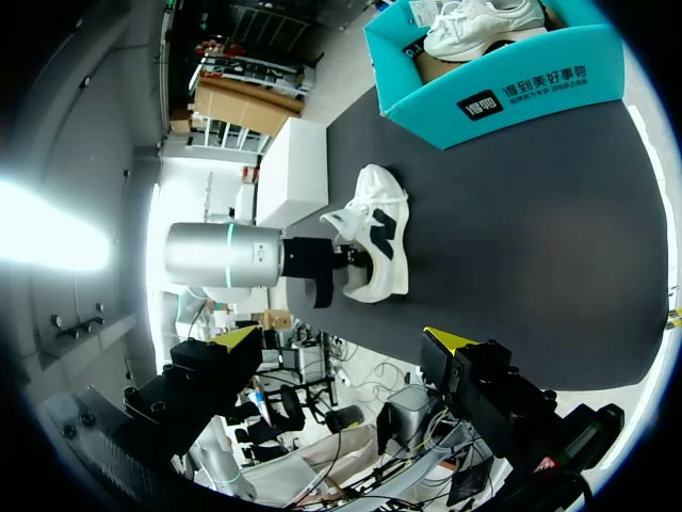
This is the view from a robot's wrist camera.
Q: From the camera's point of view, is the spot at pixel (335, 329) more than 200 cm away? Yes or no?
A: no
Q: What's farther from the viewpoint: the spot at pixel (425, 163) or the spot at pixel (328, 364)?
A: the spot at pixel (328, 364)
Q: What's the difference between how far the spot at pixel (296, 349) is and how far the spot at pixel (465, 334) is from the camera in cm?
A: roughly 166.5 cm
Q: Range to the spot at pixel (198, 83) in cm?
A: roughly 205.6 cm
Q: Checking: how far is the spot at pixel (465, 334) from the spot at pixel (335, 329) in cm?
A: roughly 41.7 cm
